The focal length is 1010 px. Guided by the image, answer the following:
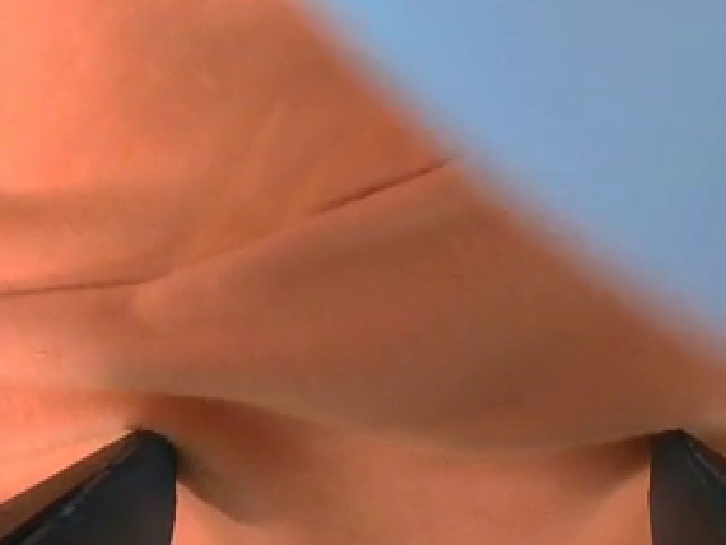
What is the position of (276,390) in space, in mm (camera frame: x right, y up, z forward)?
(-12, -17, 146)

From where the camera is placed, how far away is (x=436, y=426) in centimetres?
14.7

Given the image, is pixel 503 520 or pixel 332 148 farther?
pixel 503 520

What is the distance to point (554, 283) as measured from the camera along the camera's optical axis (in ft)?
0.454

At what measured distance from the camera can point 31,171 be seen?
0.137 metres

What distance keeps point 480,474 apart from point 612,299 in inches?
1.38

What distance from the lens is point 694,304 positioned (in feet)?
0.454

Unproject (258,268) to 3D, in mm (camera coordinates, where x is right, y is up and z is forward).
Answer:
(-14, 0, 139)

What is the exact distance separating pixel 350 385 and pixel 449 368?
0.015 meters

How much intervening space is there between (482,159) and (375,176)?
1.4 centimetres

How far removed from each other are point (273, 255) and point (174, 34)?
0.102 ft

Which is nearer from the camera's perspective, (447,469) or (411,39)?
(411,39)

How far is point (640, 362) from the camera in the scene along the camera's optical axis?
14.3 centimetres

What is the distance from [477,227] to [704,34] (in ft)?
0.125

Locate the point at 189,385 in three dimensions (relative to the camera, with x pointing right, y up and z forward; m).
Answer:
(-0.025, -0.016, 0.146)

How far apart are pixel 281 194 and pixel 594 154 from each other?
0.042 meters

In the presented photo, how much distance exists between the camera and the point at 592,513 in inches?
6.04

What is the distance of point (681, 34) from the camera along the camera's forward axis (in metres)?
0.124

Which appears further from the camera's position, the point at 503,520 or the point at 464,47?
the point at 503,520

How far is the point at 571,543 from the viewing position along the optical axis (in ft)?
0.511

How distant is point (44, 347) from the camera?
0.479ft
